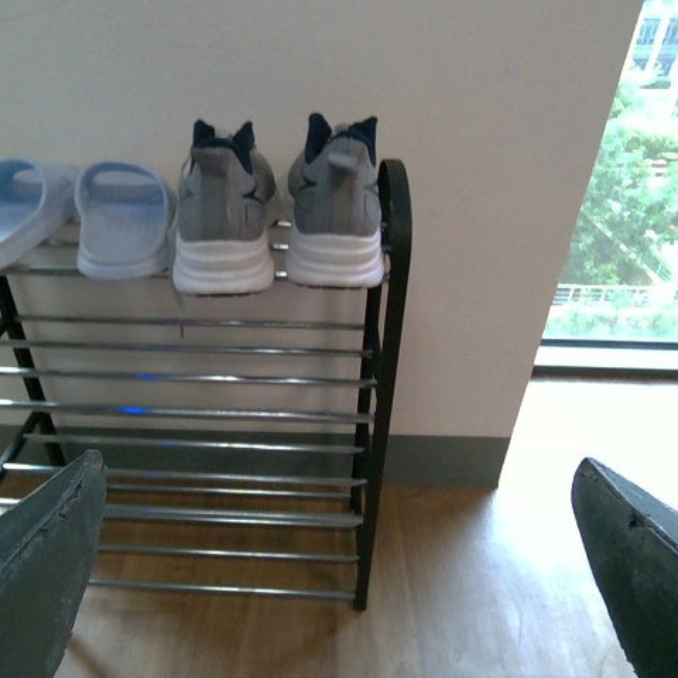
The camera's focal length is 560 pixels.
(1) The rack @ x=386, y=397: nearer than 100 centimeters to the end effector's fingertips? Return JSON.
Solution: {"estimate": true}
